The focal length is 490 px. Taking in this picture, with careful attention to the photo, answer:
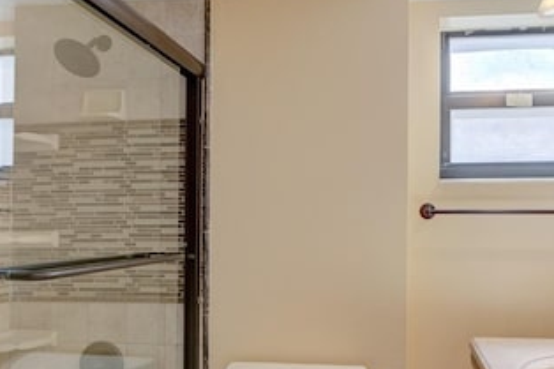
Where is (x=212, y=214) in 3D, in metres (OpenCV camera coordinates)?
(-0.24, 0.12, 1.91)

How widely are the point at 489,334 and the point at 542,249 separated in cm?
39

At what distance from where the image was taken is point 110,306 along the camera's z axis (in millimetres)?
1735

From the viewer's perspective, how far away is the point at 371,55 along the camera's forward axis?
72.7 inches

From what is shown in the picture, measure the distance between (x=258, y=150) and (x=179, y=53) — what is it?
0.44 metres

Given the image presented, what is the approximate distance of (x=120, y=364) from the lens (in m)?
1.75

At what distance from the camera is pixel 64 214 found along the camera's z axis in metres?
1.65

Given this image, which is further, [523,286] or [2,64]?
[523,286]

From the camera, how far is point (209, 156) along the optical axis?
1.93 metres

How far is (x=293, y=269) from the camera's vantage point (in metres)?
1.83

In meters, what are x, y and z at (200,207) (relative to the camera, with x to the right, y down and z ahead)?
(-0.29, 0.10, 1.92)

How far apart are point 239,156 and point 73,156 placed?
577 millimetres

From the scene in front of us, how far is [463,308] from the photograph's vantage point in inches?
72.9

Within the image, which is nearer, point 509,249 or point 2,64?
point 2,64

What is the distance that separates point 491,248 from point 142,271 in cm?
133

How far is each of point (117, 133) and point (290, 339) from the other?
3.23 ft

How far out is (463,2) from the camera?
1.96 meters

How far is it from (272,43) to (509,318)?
4.59 feet

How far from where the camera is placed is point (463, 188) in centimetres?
190

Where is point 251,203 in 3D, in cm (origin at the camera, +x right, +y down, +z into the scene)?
(-9, 8, 188)

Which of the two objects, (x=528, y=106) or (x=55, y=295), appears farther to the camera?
(x=528, y=106)
